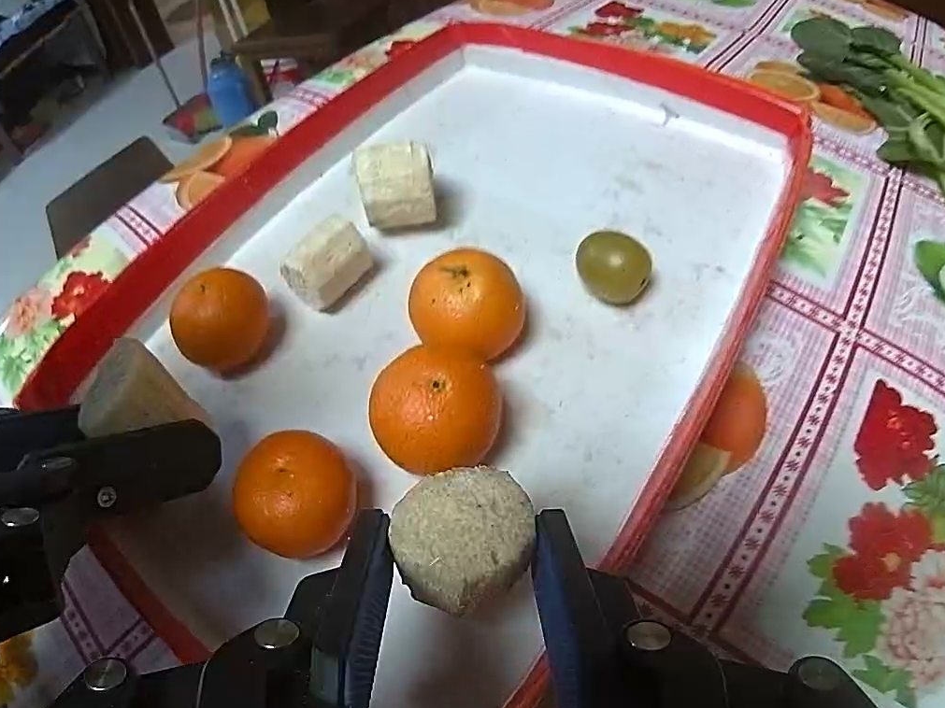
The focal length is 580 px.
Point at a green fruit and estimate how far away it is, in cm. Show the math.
Location: (611, 265)
Edges: (579, 244), (646, 289)
Size in pixels = sqrt((646 - 579)^2 + (289 - 244)^2) = 81 px
Real size: about 2.6 cm
Distance = focal length * real size / size in pixels = 580 * 2.6 / 81 = 18.6 cm
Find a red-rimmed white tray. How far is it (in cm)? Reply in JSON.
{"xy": [759, 279], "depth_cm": 15.2}
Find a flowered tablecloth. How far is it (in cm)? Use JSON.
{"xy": [927, 466], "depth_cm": 13.4}
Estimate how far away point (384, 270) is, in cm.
21.1
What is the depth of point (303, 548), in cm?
13.8
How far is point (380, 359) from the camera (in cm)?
18.8
